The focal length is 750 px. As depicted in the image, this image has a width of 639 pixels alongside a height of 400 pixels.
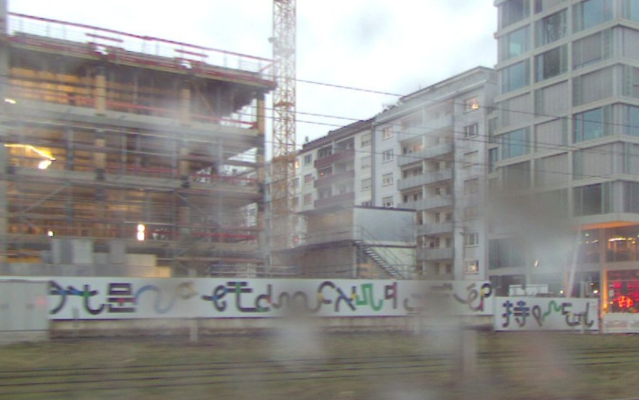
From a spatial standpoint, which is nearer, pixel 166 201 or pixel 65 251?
pixel 65 251

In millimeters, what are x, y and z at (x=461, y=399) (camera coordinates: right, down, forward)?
(1822, 2461, 9434)

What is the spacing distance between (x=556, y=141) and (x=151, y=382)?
60.5 meters

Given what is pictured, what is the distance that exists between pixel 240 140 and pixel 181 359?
34192 millimetres

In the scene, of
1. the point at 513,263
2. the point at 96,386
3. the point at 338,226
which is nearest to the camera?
the point at 96,386

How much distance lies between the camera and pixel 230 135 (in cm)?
5031

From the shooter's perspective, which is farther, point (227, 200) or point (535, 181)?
point (535, 181)

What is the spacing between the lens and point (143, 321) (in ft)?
124

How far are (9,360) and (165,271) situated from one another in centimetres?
2159

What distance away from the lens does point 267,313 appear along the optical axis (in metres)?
40.4

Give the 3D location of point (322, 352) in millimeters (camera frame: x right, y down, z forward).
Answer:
(60, 4197, 21218)

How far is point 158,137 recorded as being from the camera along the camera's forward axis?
46937 mm

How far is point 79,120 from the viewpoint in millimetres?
46042

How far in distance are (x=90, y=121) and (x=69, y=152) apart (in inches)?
294

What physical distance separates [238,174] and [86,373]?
117 ft

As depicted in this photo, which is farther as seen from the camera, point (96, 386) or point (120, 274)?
point (120, 274)

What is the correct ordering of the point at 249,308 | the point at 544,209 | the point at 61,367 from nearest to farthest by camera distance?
1. the point at 61,367
2. the point at 249,308
3. the point at 544,209

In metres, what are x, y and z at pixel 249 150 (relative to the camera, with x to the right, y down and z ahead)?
(-4.52, -2.95, 48.49)

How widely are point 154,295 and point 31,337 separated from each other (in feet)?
43.0

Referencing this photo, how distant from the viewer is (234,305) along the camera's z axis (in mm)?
39711

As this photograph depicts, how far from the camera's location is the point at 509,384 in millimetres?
12026

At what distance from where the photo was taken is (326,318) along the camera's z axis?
41738 millimetres

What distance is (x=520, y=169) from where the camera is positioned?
71684 mm
